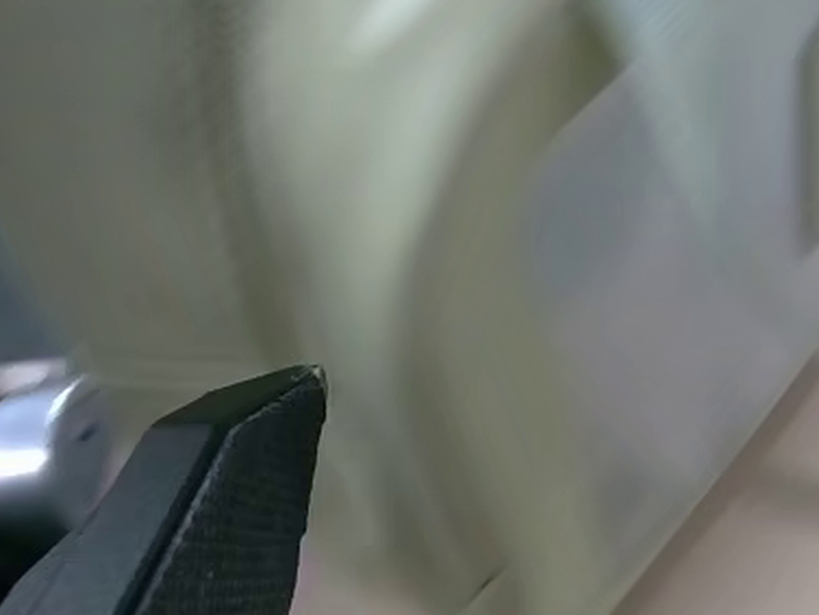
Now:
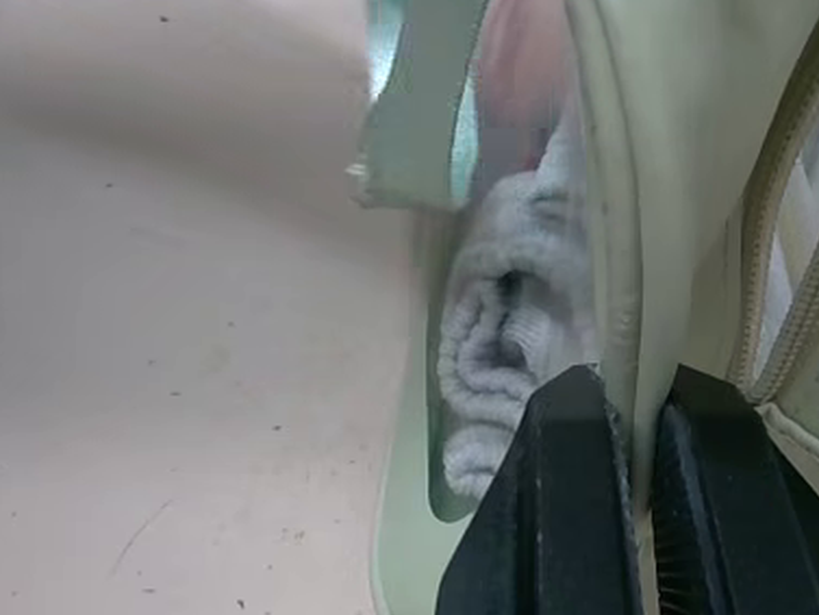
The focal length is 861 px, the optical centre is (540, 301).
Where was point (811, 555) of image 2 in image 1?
on the gripper
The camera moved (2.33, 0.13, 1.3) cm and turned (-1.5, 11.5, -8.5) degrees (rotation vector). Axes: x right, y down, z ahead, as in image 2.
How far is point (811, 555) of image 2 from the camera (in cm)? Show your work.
In image 1: it moves with the camera, so can't triangulate
Estimated depth ≈ 6.5 cm
